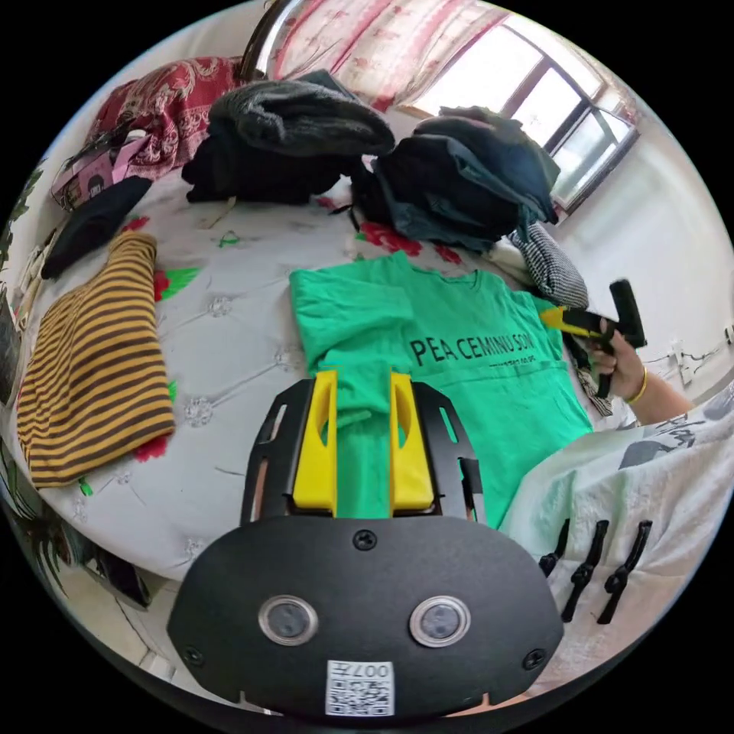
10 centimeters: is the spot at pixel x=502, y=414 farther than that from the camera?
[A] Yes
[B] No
A
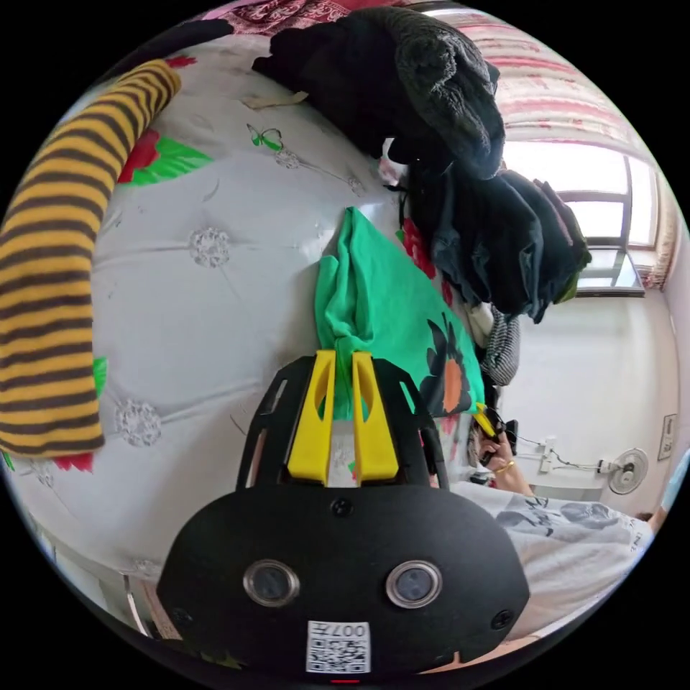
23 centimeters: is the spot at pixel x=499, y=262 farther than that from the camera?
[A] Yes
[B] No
A
